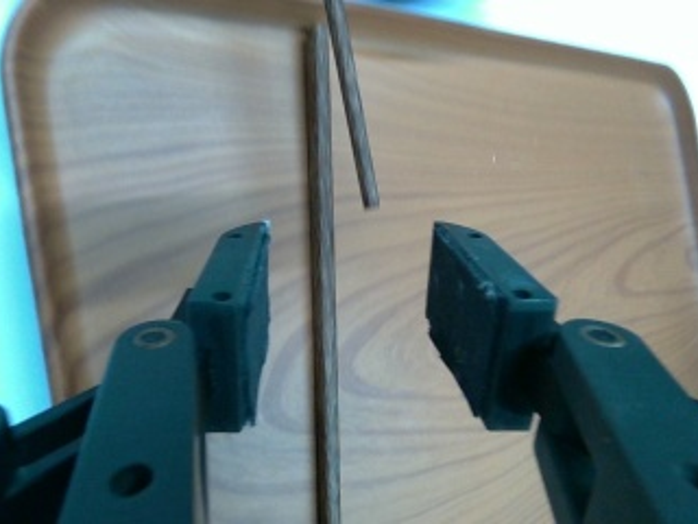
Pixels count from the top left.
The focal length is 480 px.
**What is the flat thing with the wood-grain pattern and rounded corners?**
A tray

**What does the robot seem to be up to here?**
It seems to be reaching its open gripper toward thin sticks on a tray.

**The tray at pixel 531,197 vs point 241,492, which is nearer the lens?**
Going with point 241,492.

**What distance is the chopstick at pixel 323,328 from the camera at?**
Approximately 15.0 centimeters.

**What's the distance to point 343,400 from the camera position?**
That's 15.3 centimeters.

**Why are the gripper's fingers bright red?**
They aren't red; they're dark teal.

